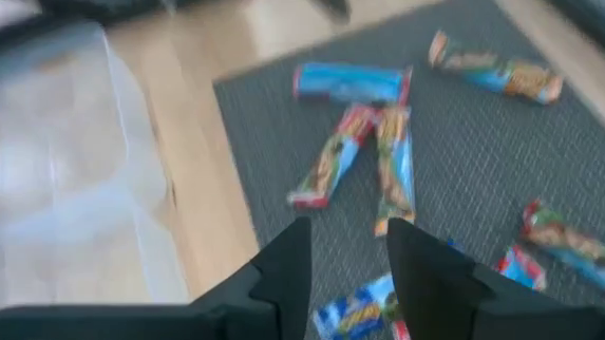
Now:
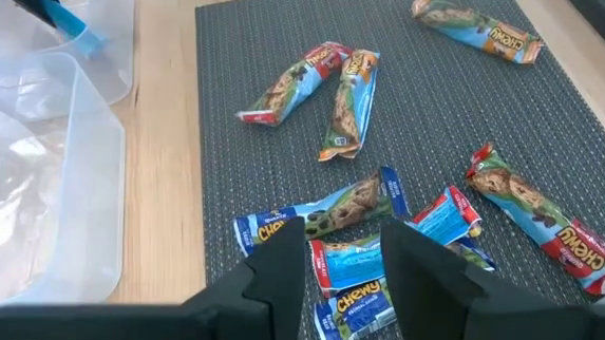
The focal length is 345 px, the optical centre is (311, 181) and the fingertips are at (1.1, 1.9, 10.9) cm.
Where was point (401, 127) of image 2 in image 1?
[444, 186]
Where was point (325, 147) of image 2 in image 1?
[380, 217]
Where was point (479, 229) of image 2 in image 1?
[545, 283]
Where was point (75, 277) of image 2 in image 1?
out of view
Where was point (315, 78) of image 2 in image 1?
[353, 150]
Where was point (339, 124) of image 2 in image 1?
[390, 194]
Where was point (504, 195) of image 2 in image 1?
[562, 248]
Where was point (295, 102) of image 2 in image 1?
[339, 177]
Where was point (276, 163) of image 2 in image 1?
[333, 240]
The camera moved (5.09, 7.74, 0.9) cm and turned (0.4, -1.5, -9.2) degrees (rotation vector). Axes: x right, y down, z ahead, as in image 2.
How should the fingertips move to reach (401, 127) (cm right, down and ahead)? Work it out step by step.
Match in image 1: (444, 186)
Lens distortion: small
Without the rotation = (444, 186) rotated by (-0.4, 1.5, 9.2) degrees = (452, 211)
Disparity in y = 211 - 127 = 84 px
Pixels from centre = 211 - 181 = 30 px
Depth = (focal length * move down - pixels from centre * move ahead) / disparity = (345 * 7.74 - 30 * 0.9) / 84 = (2670.3 - 27) / 84 = 2643.3 / 84 = 31.5 cm
Right of the camera = (x - centre x) * depth / focal length = (401 - 311) * 31.5 / 345 = 8.2 cm
Down from the camera = (y - centre y) * depth / focal length = (127 - 181) * 31.5 / 345 = -4.9 cm
From the fingertips = (right, down, depth) - fingertips = (8.2, -4.9, 31.5) - (1.1, 1.9, 10.9) = (7.1, -6.8, 20.6) cm
Is that point where the fingertips would close? no
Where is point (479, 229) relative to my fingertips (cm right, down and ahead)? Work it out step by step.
Match in image 1: (545, 283)
Lens distortion: small
Without the rotation = (545, 283) rotated by (-0.4, 1.5, 9.2) degrees = (539, 325)
Disparity in y = 325 - 229 = 96 px
Pixels from centre = 325 - 181 = 144 px
Depth = (focal length * move down - pixels from centre * move ahead) / disparity = (345 * 7.74 - 144 * 0.9) / 96 = (2670.3 - 129.6) / 96 = 2540.7 / 96 = 26.5 cm
Right of the camera = (x - centre x) * depth / focal length = (479 - 311) * 26.5 / 345 = 12.9 cm
Down from the camera = (y - centre y) * depth / focal length = (229 - 181) * 26.5 / 345 = 3.7 cm
From the fingertips = (right, down, depth) - fingertips = (12.9, 3.7, 26.5) - (1.1, 1.9, 10.9) = (11.8, 1.8, 15.6) cm
Is that point where the fingertips would close? no
